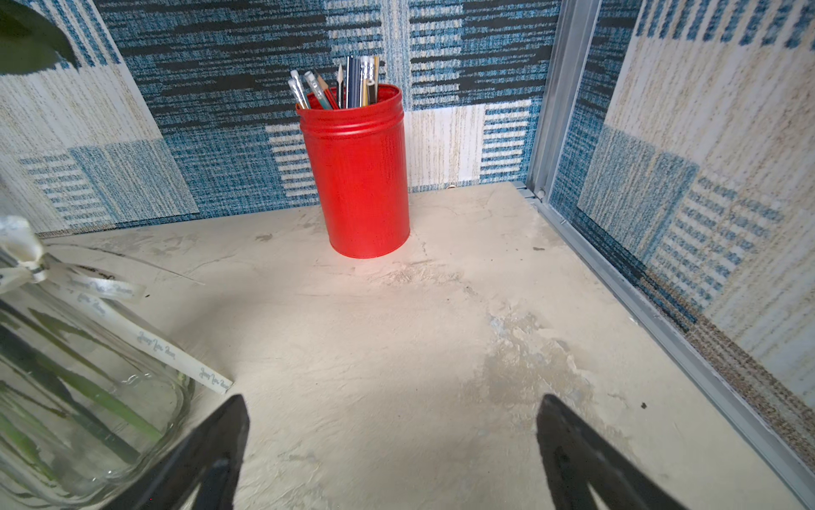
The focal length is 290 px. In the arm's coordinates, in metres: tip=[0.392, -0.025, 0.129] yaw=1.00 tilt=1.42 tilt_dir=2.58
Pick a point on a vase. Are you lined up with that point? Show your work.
Vase: pixel (94, 406)
Where the gripper would land, going straight down: below the picture
Offset right in the picture: about -0.179 m
Offset up in the picture: about 0.034 m
Picture right, in the arm's axes = (cos(yaw), sin(yaw)) = (cos(1.00), sin(1.00)) = (0.540, 0.841)
Picture up, in the arm's axes = (-sin(yaw), cos(yaw)) = (-0.841, 0.540)
Move = offset right * picture right + offset up * picture up = -0.179 * (0.540, 0.841) + 0.034 * (-0.841, 0.540) = (-0.125, -0.132) m
New position = tip + move = (0.392, -0.025) + (-0.125, -0.132) = (0.267, -0.157) m
Length of the move = sqrt((-0.125)^2 + (-0.132)^2) = 0.182 m
Lined up (within 0.02 m)? 0.182 >= 0.02, so no
